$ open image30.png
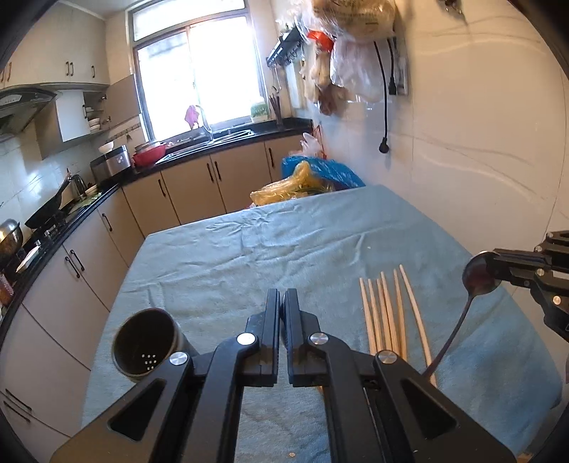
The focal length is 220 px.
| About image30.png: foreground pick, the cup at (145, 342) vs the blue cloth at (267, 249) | cup |
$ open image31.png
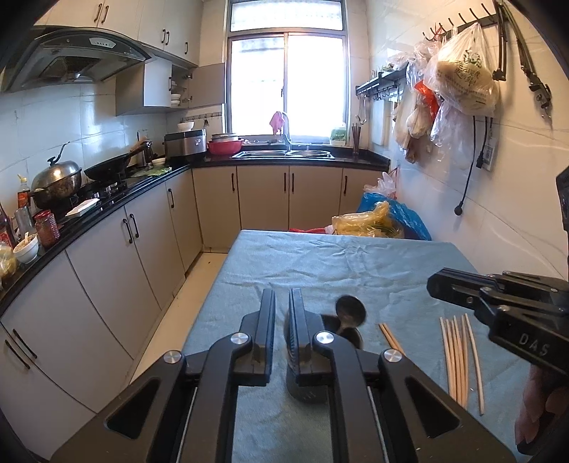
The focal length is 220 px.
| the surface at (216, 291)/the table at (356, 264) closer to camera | surface at (216, 291) |
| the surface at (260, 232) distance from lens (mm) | 628 |
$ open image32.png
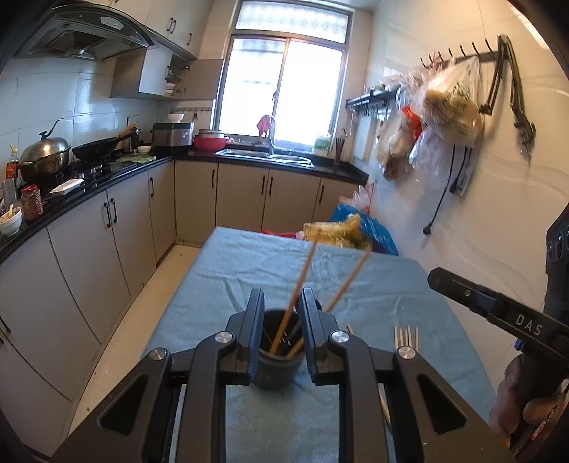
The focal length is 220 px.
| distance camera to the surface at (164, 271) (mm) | 1427 |
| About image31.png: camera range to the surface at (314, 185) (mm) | 1475 |
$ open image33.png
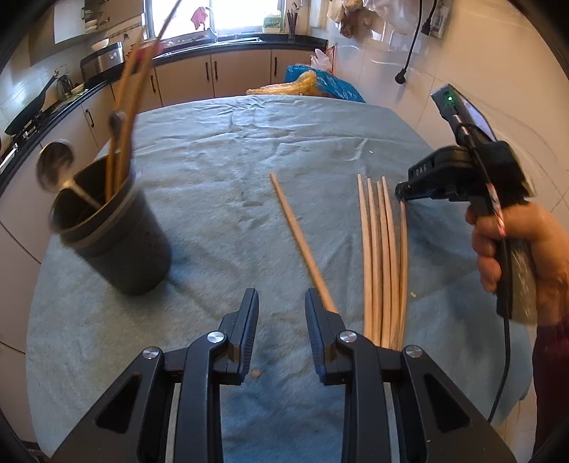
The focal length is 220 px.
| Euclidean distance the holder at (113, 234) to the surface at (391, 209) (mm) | 277 |
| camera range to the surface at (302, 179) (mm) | 265 |
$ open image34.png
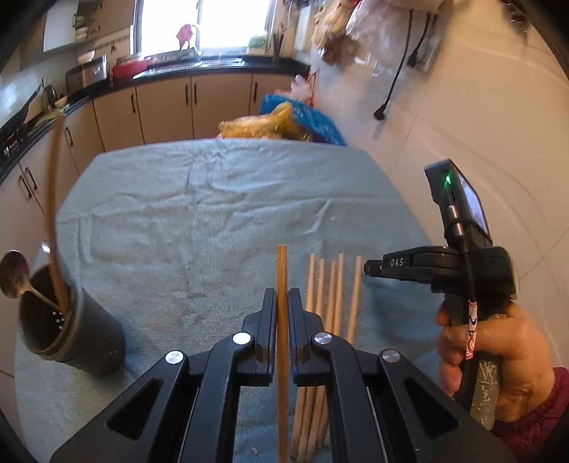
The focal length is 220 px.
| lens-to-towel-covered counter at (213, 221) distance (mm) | 292 |
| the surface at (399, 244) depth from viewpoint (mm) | 319 |
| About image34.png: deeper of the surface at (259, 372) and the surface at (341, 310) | surface at (341, 310) |
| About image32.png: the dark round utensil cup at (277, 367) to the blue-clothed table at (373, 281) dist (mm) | 412 |
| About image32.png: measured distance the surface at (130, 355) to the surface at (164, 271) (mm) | 723 |
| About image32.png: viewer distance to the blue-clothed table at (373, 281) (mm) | 545 |
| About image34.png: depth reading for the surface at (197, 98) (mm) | 1055 |
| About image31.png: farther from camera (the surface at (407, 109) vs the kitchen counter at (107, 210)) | surface at (407, 109) |
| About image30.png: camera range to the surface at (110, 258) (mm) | 1020 |
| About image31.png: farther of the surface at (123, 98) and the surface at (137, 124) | surface at (137, 124) |
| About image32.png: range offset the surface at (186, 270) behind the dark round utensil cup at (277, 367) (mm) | 1289 |
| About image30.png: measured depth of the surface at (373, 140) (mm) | 719 |
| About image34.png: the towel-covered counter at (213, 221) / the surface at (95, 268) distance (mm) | 186 |
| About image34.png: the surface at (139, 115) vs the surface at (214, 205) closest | surface at (214, 205) |
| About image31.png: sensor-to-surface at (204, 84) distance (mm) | 1581 |
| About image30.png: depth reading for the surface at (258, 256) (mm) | 402 |
